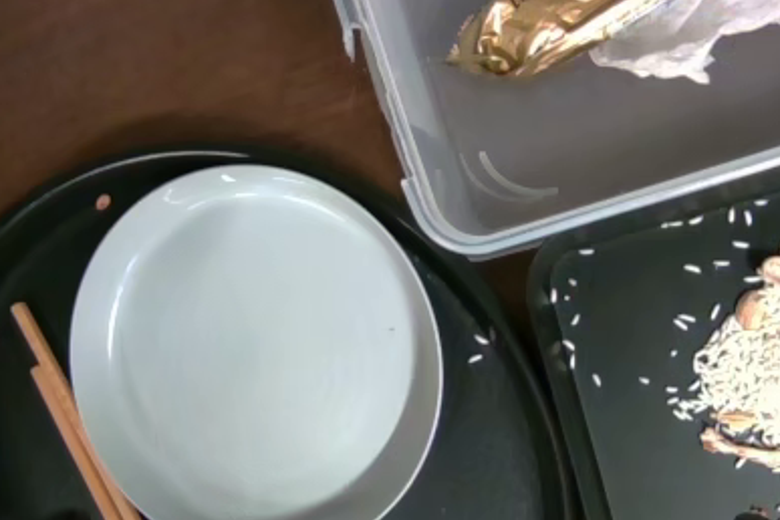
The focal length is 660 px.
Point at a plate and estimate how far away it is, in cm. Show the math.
Position in the image: (254, 349)
Opposite edges: (71, 362), (440, 362)
Apparent size = 440 - 71 = 369 px
Real size ~ 18.3 cm
Depth = focal length * real size / apparent size = 660 * 18.3 / 369 = 32.7 cm
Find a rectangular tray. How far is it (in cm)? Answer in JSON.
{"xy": [545, 154], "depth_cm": 28.9}
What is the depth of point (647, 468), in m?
0.290
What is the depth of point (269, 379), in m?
0.322
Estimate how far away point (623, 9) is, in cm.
25.4
